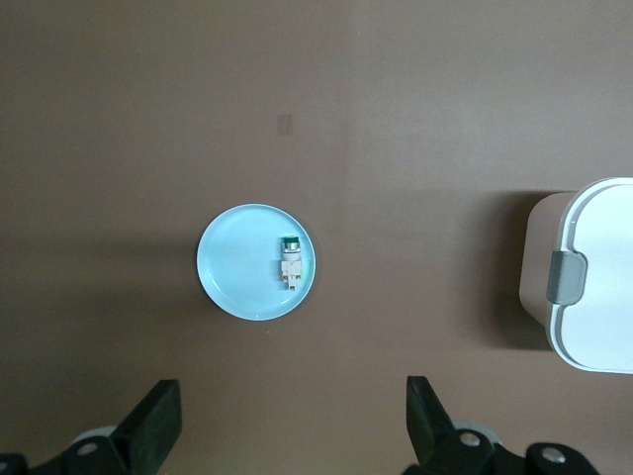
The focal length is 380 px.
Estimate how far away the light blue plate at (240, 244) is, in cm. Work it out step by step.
True span ≈ 18.5 cm
Edges: (197, 262), (315, 262)
Span in the image = 315 - 197 = 118 px
Distance = focal length · true span / span in the image = 380 · 18.5 / 118 = 59.6 cm
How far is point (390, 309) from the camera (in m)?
0.622
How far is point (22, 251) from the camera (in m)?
0.618
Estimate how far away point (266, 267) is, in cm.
61.1
